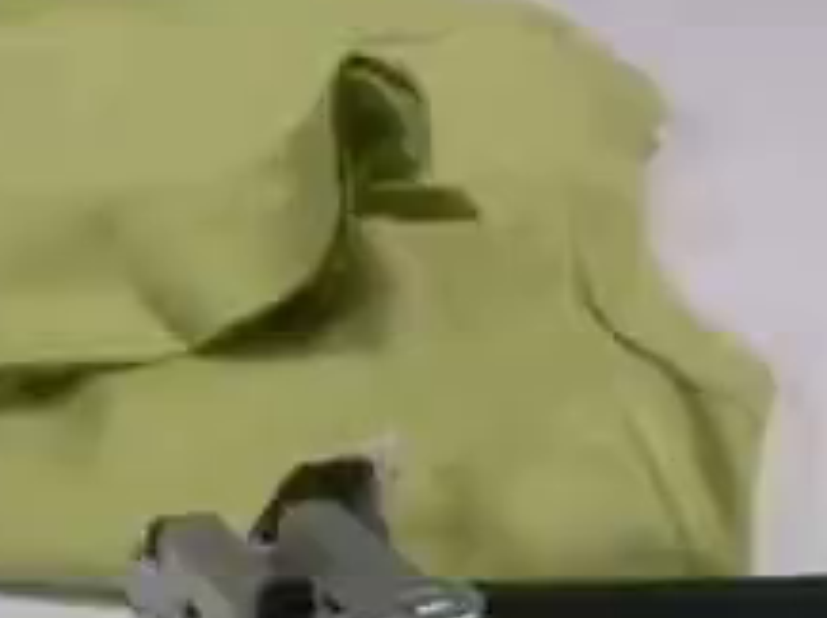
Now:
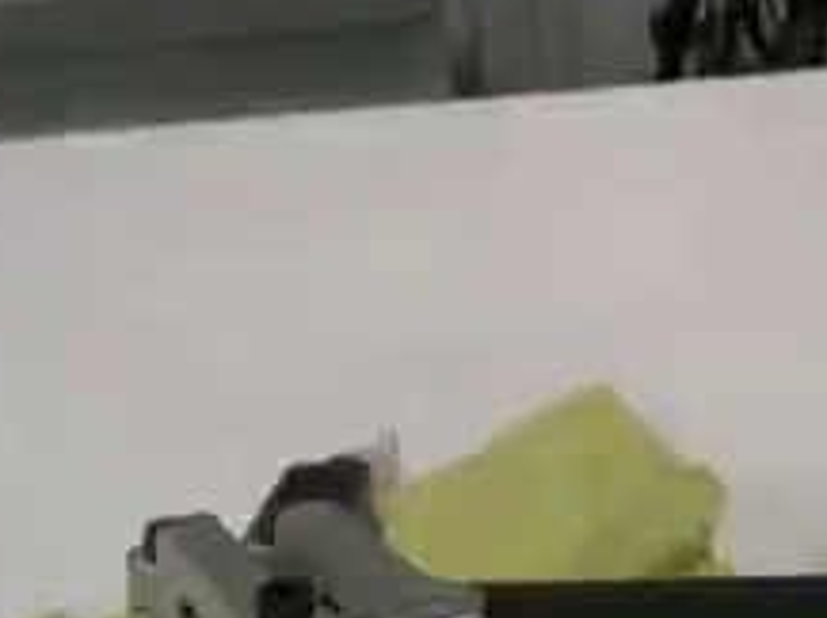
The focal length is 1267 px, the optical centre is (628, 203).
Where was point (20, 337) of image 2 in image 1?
out of view
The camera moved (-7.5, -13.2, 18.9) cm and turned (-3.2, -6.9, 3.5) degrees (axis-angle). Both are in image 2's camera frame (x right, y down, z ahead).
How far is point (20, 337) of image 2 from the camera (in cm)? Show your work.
Match in image 1: out of view, so can't triangulate
Depth by eye ≈ 32.3 cm
